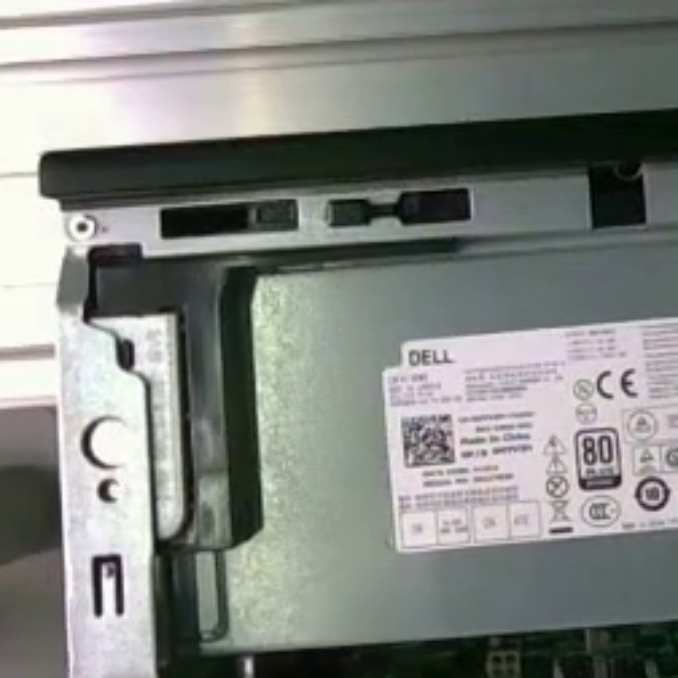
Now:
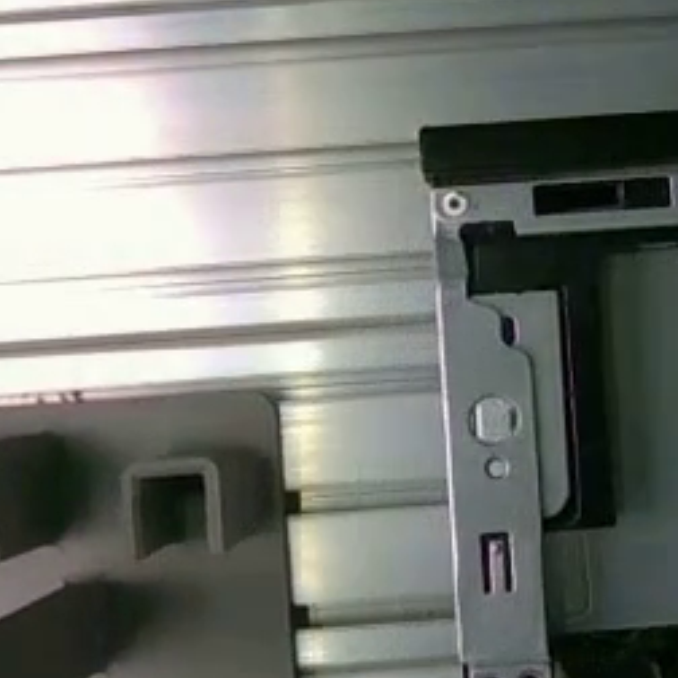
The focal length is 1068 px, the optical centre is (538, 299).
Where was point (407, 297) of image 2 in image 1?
hidden
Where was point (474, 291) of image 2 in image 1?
[92, 315]
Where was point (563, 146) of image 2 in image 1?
[192, 169]
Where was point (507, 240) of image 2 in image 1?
[134, 263]
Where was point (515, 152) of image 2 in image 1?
[142, 175]
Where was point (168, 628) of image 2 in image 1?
out of view
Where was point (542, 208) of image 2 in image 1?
[170, 231]
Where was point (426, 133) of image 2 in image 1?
[48, 157]
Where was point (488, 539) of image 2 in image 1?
[100, 562]
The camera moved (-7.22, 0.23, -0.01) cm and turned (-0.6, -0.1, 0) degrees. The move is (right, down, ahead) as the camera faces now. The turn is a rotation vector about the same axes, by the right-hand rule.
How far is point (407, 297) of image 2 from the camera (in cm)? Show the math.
Same point in image 1: hidden, so can't triangulate
Depth by eye ≈ 37.4 cm
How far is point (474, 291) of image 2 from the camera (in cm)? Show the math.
Same point in image 1: (92, 315)
Lens distortion: small
Corrected for the turn = (92, 315) rotated by (0.6, 0.1, 0) degrees = (94, 304)
Disparity in x = 94 - 474 = -380 px
Pixels from centre = 94 - 538 = -444 px
Depth = (focal length · move right - pixels from centre · move ahead) / disparity = (1068 · (-7.22) - (-444) · (-0.01)) / (-380) = (-7710.96 - 4.44) / (-380) = -7715.4 / (-380) = 20.3 cm
